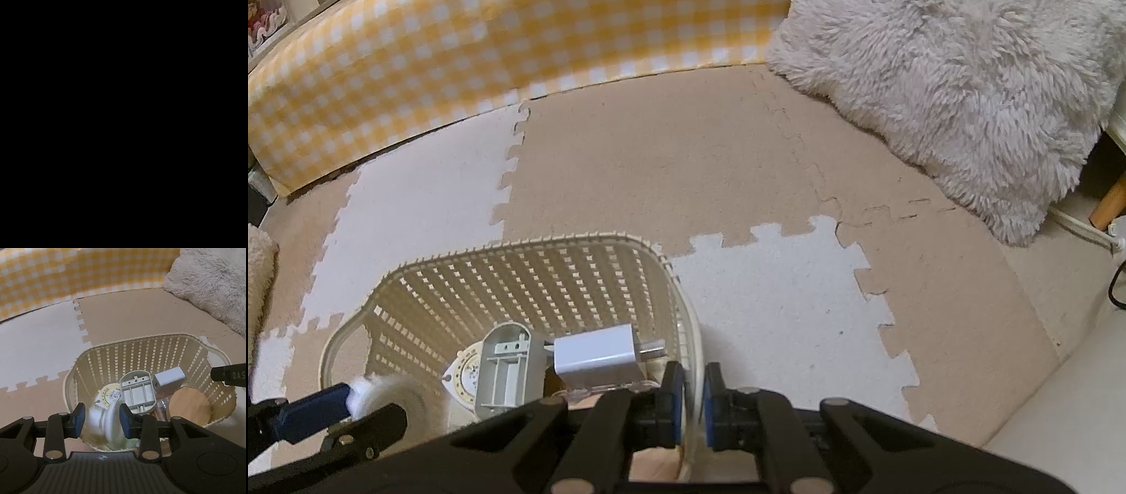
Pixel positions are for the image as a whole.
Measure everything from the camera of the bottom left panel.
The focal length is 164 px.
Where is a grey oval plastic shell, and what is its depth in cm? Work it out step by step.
Location: (139, 393)
Endpoints: (121, 394), (154, 390)
Span in pixels = √((154 − 121)² + (394 − 390)²) = 33 px
True span ≈ 5.0 cm
Distance = focal length × true span / span in pixels = 164 × 5.0 / 33 = 24.8 cm
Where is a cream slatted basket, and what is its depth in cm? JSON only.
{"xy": [146, 349], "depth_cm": 23.4}
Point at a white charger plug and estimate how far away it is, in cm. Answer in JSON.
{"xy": [168, 381], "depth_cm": 22.9}
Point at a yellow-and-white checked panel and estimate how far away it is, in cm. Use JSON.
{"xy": [59, 268], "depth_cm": 38.3}
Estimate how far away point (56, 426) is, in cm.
8.8
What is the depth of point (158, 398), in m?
0.241
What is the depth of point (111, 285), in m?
0.490
